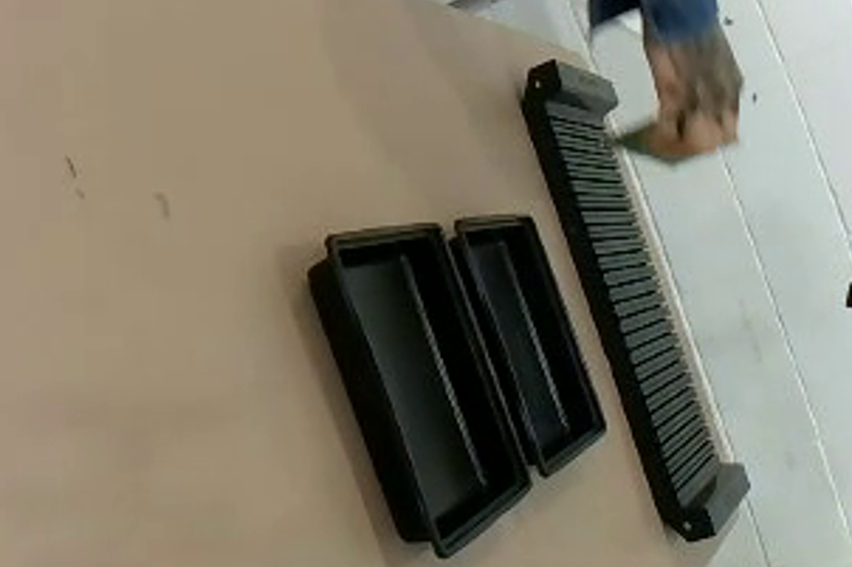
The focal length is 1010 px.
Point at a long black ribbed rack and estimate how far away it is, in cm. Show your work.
Position in the image: (565, 105)
Edge pixels: (556, 63), (715, 531)
Apparent size = √((715 - 556)² + (531 - 63)²) = 494 px
Actual size ≈ 48.0 cm
Depth = focal length × actual size / apparent size = 1010 × 48.0 / 494 = 98.1 cm
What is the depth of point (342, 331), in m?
0.56
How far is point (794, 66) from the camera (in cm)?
201.0
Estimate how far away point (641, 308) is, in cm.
103.2
